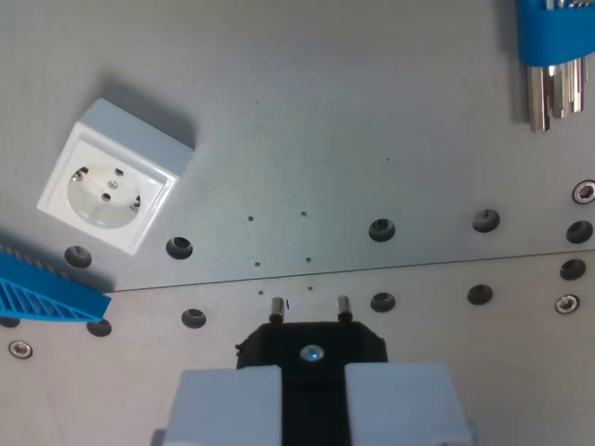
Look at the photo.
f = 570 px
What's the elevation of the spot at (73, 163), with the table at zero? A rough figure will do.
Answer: about 5cm
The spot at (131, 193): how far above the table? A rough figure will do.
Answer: about 3cm
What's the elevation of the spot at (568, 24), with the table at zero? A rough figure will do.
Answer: about 2cm
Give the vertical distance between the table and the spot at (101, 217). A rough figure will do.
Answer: about 4cm
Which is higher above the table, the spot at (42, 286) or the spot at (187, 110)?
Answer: the spot at (42, 286)
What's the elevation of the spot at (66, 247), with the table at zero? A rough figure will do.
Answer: about 0cm
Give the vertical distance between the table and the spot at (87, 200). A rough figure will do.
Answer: about 4cm
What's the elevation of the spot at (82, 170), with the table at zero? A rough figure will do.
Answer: about 4cm
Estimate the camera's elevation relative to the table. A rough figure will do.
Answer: about 34cm
